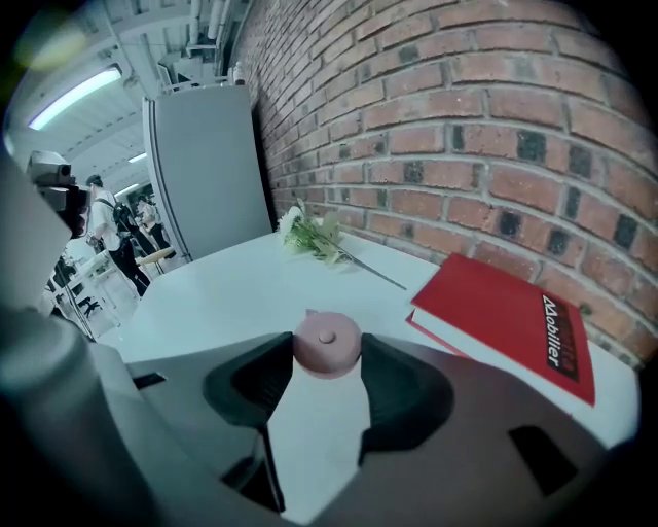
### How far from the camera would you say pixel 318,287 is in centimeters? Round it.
26 cm.

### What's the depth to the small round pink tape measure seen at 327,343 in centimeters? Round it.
10 cm.

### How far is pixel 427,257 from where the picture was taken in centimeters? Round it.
29 cm.

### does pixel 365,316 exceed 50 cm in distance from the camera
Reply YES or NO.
NO.

